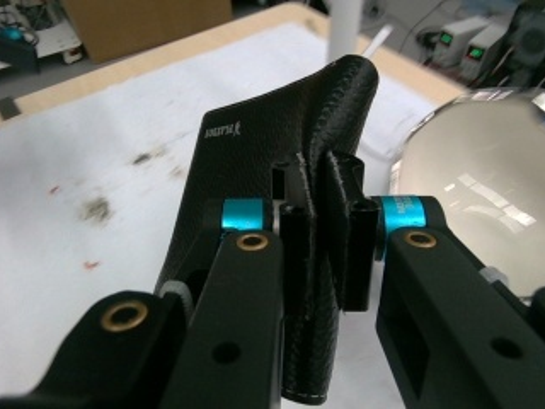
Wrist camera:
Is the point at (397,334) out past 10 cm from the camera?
nope
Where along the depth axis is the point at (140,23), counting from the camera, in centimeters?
I'd say 171.3 cm.
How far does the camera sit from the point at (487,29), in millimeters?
1496 mm or so.
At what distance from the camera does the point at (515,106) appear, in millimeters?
The depth is 210 mm.
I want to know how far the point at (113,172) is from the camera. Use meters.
Roughly 0.345 m.
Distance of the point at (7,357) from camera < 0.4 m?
yep
